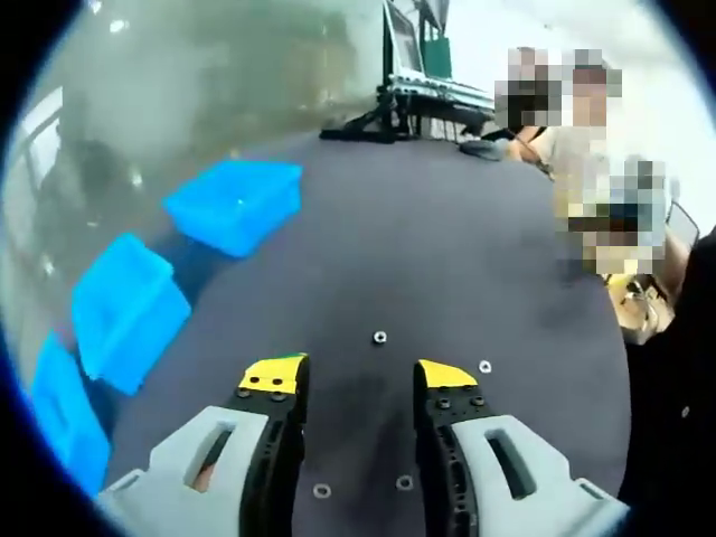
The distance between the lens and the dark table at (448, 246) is 22.3 cm.
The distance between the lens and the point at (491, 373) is 13.0 cm.
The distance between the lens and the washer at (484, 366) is 13.4 cm.
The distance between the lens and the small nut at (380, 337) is 15.5 cm.
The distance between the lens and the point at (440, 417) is 6.0 cm.
